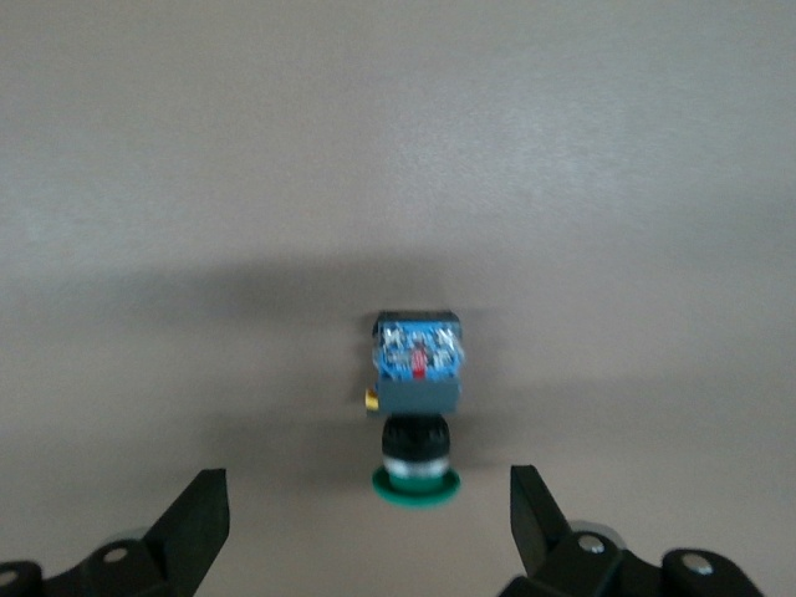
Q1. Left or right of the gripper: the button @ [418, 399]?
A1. right

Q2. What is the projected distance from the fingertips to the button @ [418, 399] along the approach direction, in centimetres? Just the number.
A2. 2.5

